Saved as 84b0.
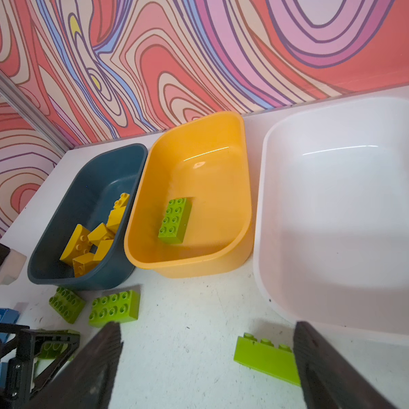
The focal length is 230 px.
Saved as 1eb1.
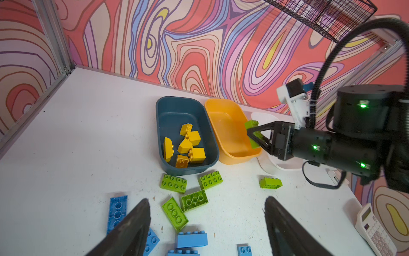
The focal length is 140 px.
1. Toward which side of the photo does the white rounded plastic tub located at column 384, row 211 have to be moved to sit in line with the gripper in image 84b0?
Left
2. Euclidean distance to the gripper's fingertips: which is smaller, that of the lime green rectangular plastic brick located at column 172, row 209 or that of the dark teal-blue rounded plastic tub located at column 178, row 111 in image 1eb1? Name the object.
The lime green rectangular plastic brick
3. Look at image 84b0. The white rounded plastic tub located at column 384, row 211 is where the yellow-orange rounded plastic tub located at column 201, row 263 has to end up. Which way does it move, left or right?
Right
